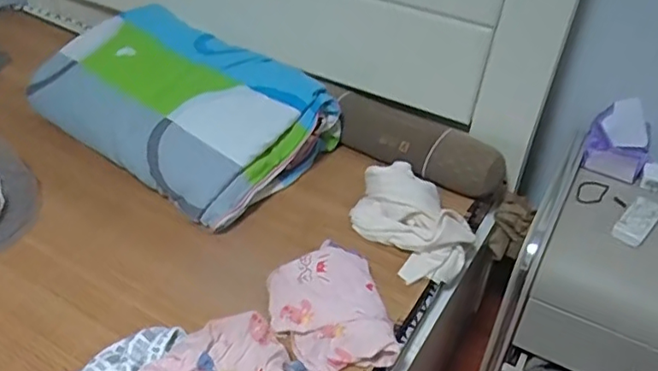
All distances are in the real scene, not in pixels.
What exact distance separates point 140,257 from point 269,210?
0.226 m

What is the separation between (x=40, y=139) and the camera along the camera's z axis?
1133 mm

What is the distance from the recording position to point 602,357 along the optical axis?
1002mm

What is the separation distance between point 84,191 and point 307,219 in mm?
393

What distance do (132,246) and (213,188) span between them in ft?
0.551

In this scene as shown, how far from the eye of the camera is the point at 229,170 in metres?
1.015

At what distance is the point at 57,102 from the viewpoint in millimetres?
1160

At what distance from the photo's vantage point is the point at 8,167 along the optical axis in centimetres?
101.0

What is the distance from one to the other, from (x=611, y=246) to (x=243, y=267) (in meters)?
0.613

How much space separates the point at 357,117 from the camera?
1.158 m

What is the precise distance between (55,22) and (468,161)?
1190mm

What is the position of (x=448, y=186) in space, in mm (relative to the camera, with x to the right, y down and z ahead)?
(234, 3, 1151)

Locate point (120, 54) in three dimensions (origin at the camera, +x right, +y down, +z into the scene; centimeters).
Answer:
(-42.2, -26.6, 119.1)

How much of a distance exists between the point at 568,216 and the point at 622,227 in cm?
8.9

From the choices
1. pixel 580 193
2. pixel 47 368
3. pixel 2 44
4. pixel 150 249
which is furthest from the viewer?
pixel 2 44

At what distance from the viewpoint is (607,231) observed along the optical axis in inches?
40.24

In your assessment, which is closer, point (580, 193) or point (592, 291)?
point (592, 291)

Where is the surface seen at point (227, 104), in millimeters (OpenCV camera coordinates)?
(-190, -151, 1100)

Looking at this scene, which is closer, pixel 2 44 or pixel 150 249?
pixel 150 249

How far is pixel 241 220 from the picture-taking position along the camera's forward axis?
1009 mm

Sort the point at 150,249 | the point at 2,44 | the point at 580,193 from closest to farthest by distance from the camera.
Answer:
the point at 150,249, the point at 580,193, the point at 2,44

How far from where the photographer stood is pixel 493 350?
1144mm

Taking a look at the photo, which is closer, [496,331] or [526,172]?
[496,331]
